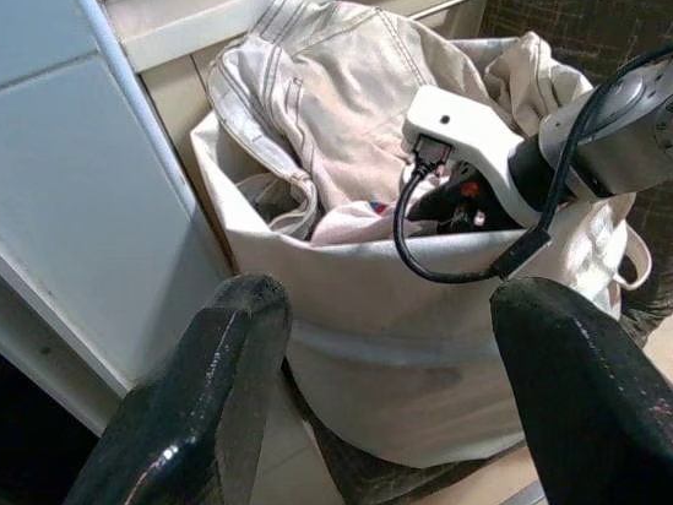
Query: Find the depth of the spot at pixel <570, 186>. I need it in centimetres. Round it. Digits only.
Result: 28
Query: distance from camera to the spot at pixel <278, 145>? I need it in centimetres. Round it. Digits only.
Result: 46
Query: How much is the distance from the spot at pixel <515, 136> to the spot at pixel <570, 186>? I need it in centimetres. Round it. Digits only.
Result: 5
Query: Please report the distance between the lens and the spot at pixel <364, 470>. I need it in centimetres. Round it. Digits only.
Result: 52
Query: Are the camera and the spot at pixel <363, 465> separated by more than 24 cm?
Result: Yes.
